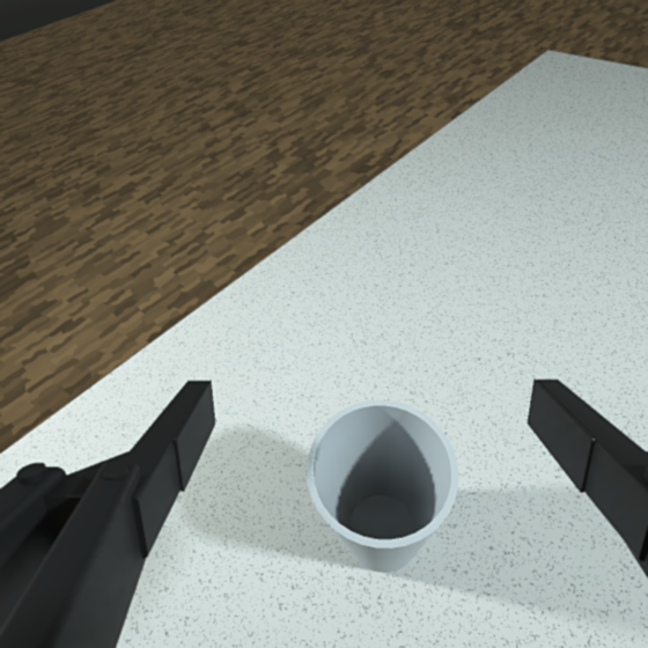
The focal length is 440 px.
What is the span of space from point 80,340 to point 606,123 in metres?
1.394

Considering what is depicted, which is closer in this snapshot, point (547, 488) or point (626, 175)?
point (547, 488)

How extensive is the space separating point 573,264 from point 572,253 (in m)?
0.014

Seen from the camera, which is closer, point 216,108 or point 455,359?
point 455,359

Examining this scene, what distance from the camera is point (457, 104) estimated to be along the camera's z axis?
2.046 meters

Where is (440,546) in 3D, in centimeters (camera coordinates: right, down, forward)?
(6.9, 13.1, 26.2)

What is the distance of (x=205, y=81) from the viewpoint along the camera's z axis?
99.31 inches

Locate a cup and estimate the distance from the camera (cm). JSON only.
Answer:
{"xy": [382, 480], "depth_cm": 26.7}

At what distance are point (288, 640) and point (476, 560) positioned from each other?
0.113m

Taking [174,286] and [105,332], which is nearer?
[105,332]

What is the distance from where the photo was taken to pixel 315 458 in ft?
0.657

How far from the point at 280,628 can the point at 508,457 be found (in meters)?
0.172

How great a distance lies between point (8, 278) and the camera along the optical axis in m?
1.588

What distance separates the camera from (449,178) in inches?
19.42

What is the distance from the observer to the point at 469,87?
214.3 centimetres

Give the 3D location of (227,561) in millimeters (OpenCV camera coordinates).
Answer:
(-58, 144, 269)

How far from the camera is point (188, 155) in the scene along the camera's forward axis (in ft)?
6.594

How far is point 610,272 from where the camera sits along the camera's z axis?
0.383 meters
